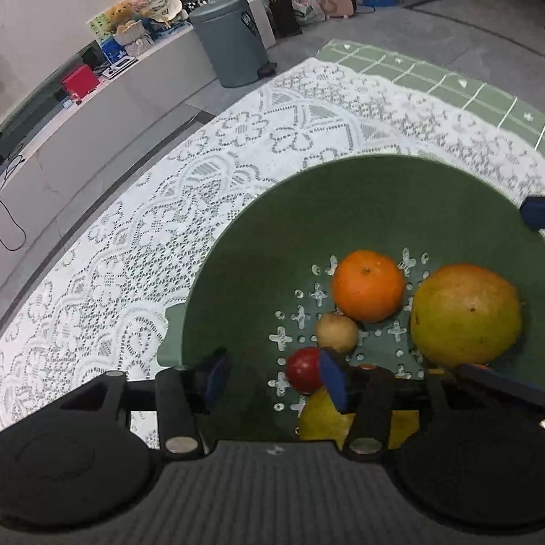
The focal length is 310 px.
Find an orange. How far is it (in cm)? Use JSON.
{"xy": [367, 284], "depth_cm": 18.0}
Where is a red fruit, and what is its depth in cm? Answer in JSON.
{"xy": [302, 369], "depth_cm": 17.0}
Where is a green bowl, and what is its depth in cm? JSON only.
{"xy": [425, 211], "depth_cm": 18.0}
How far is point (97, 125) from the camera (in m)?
1.05
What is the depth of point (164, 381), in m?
0.09
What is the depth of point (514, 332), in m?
0.12
